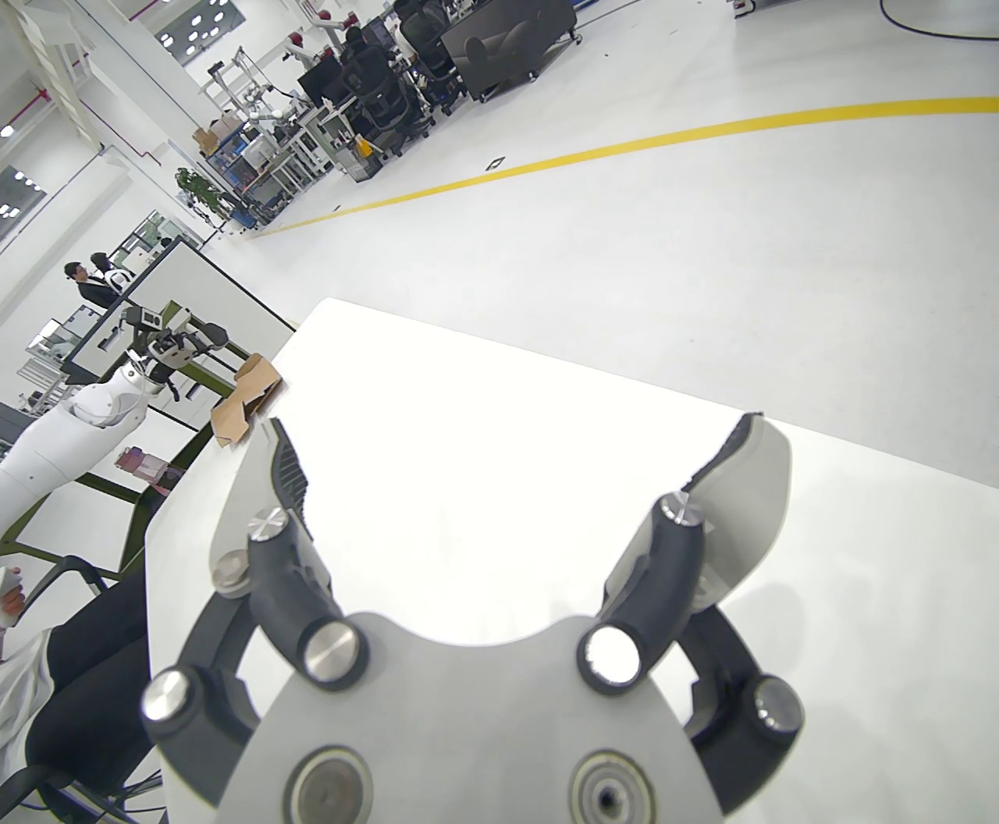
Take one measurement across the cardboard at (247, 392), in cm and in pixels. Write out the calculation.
Real size: about 16.8 cm
Endpoints: (217, 440), (268, 361)
Size in the image = sqrt((268 - 217)^2 + (440 - 361)^2) = 94 px
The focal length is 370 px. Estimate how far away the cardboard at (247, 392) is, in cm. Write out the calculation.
Depth = focal length * real size / size in the image = 370 * 16.8 / 94 = 66.1 cm
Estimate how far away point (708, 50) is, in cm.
182.8
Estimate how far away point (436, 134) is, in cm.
352.9
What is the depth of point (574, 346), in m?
1.212
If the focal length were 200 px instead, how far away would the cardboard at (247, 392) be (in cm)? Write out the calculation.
Depth = focal length * real size / size in the image = 200 * 16.8 / 94 = 35.7 cm
